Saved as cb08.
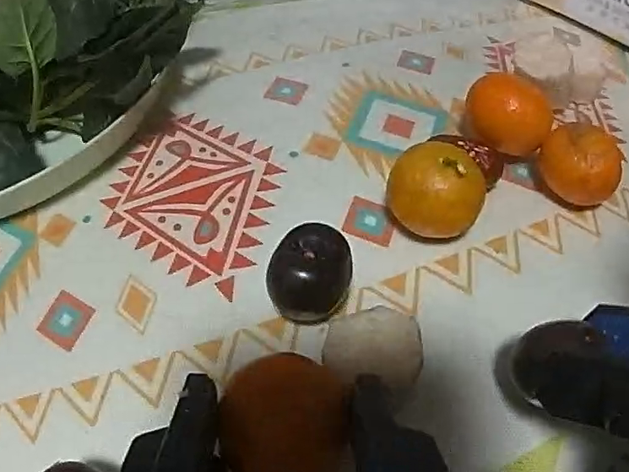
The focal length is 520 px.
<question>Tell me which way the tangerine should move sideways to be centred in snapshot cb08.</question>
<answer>left</answer>
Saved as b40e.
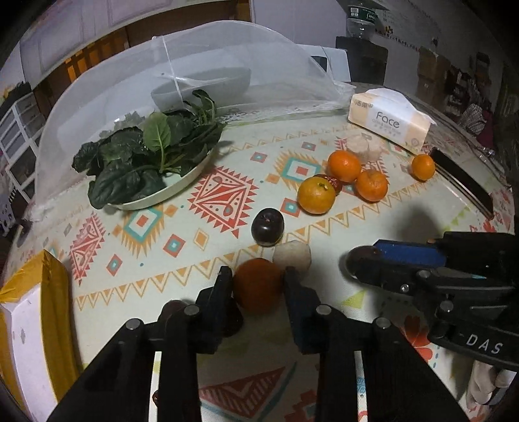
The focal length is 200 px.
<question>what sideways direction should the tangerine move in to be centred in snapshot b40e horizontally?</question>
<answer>left</answer>
